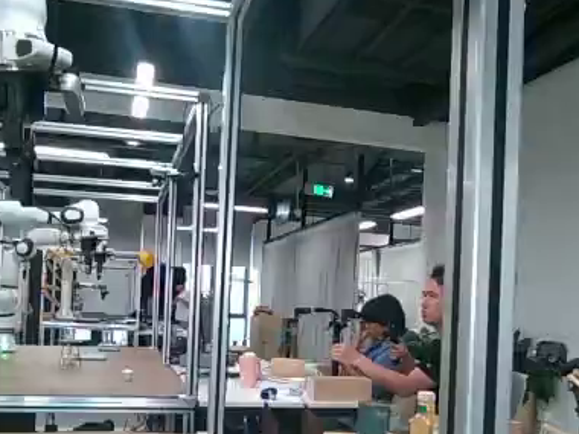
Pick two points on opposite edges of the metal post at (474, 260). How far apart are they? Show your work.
Real size ≈ 4.6 cm
Endpoints: (452, 259), (514, 262)
Apparent size = √((514 − 452)² + (262 − 259)²) = 62 px
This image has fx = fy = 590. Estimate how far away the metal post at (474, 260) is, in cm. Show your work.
Depth = focal length × real size / apparent size = 590 × 4.6 / 62 = 43.8 cm
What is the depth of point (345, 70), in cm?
487.8
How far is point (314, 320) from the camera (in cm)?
498.7
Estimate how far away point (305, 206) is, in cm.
598.4
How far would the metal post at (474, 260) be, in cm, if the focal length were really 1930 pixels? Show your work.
Depth = focal length × real size / apparent size = 1930 × 4.6 / 62 = 143.2 cm
